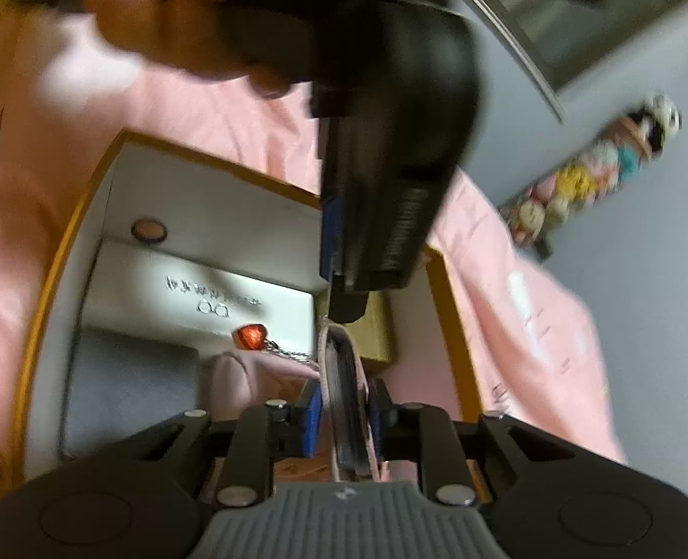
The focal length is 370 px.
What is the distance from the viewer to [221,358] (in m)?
0.202

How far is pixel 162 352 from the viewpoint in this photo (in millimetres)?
191

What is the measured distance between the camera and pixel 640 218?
1.444 m

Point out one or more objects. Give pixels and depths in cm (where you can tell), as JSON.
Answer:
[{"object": "wallet", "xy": [346, 393], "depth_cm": 12.5}, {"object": "dark grey flat case", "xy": [125, 388], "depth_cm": 16.5}, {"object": "orange-rimmed box", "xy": [55, 283]}, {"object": "white lettered box", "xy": [194, 283], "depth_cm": 22.7}]

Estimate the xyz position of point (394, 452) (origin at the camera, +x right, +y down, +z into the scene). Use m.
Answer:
(0.014, 0.048, 0.094)

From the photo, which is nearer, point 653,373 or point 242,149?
point 242,149

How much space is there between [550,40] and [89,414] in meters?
1.893

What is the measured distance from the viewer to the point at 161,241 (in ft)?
0.681

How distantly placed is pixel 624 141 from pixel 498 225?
1586mm

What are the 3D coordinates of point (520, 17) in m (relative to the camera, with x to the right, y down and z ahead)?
(0.733, -1.119, 1.145)

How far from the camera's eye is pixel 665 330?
4.098 ft

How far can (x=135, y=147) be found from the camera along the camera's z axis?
14.8cm

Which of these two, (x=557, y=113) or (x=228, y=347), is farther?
(x=557, y=113)

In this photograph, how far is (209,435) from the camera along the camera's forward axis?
0.082 meters

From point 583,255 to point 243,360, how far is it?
79.29 inches

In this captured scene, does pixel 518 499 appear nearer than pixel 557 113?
Yes

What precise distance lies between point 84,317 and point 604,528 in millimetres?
232

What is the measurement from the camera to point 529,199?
6.017 feet
